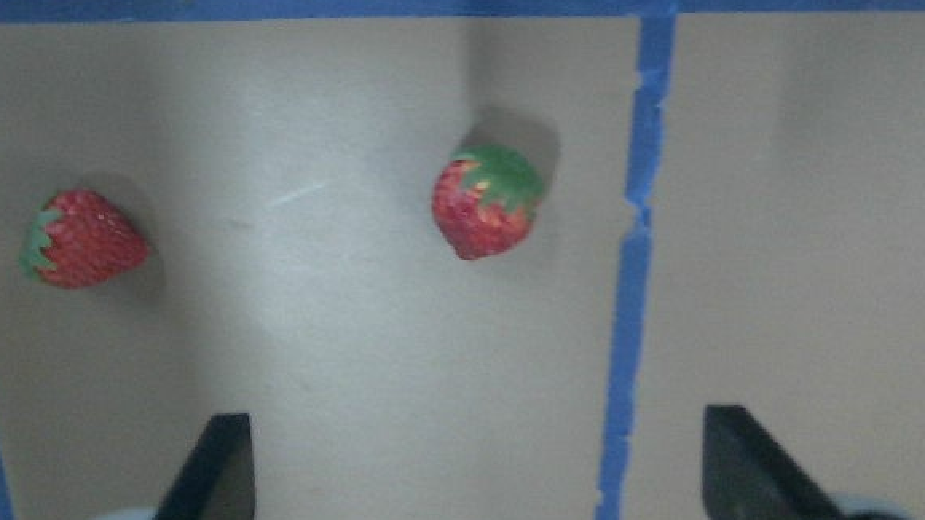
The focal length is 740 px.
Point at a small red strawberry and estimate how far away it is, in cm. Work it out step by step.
Position in the image: (80, 244)
Edges: (45, 281), (117, 209)
Size in pixels = sqrt((117 - 45)^2 + (281 - 209)^2) = 102 px
Physical size ≈ 3.0 cm
Distance from the camera = focal length * physical size / size in pixels = 740 * 3.0 / 102 = 21.8 cm
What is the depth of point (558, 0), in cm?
21.1
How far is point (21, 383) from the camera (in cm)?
27.0
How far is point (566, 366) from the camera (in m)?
0.243
